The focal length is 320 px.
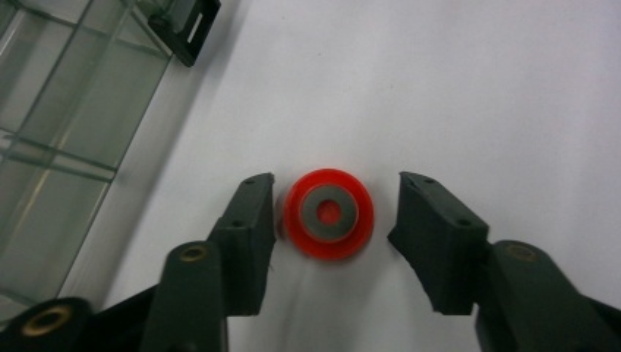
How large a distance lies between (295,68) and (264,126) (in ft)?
0.083

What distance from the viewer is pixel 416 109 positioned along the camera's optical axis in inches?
4.58

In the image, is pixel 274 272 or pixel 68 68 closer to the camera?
pixel 68 68

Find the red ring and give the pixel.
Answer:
[330, 213]

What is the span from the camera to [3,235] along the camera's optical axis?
0.074 metres

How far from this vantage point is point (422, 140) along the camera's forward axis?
0.375ft

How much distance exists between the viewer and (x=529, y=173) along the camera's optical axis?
0.369ft

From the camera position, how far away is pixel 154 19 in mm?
90

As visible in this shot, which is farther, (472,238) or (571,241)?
(571,241)

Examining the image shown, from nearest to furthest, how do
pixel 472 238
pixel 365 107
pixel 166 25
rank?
1. pixel 472 238
2. pixel 166 25
3. pixel 365 107

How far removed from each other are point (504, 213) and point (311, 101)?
0.258 feet

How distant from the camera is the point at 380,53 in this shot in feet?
0.394

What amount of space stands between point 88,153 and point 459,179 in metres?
0.120

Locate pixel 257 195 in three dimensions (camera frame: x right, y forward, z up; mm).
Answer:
(-13, 80, -5)

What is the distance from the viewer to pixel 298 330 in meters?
0.104

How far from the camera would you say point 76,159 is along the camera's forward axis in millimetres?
90

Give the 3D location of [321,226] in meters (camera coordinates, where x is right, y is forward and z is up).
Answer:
(0.004, 0.101, -0.016)
